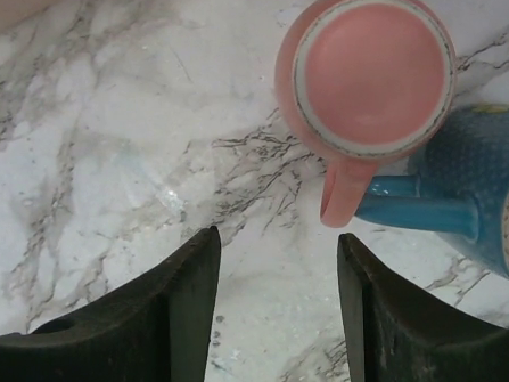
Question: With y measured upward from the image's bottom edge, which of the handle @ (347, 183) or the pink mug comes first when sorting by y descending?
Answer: the pink mug

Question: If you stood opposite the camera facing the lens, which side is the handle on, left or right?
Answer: left

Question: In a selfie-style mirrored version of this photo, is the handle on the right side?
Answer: no

